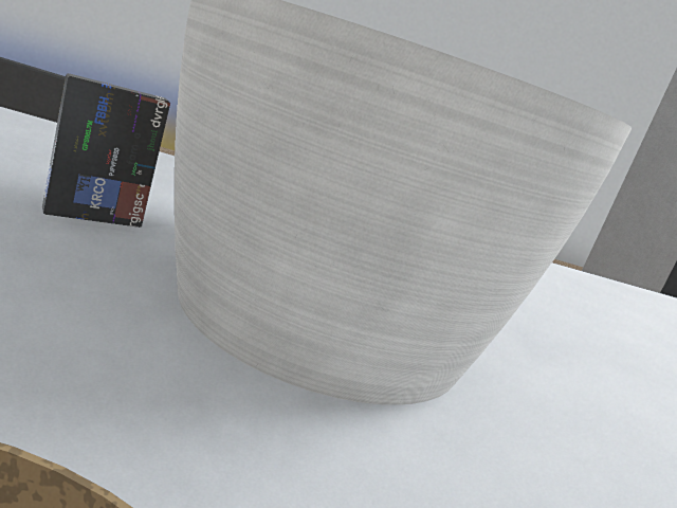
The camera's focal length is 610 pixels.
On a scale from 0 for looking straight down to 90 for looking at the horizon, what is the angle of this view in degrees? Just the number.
73
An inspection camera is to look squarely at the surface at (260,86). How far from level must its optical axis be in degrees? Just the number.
6
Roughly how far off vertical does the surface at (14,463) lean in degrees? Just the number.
1
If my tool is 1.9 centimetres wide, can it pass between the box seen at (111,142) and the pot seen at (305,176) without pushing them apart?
yes
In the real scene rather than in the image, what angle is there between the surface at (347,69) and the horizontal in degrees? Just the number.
87
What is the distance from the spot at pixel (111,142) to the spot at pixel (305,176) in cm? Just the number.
15.3
